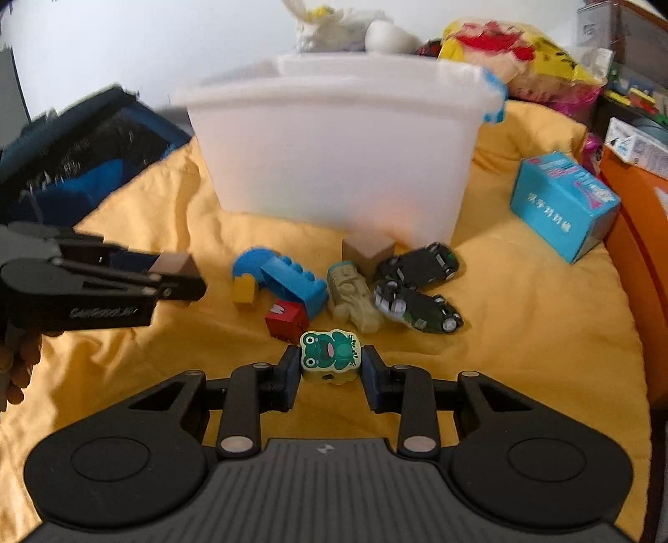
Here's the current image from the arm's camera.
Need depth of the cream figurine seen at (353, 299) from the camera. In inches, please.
8.0 in
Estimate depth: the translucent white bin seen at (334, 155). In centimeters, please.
21.5 cm
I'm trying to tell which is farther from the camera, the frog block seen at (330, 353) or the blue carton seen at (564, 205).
the blue carton
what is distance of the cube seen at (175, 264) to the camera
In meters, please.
0.195 m
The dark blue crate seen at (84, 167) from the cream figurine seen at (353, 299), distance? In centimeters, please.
70.7 cm
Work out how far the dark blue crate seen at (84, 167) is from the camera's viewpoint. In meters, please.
0.508 m
